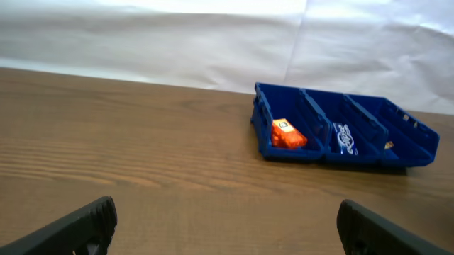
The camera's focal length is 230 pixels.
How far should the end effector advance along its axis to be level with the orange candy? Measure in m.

0.273

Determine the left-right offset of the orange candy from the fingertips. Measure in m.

0.092 right

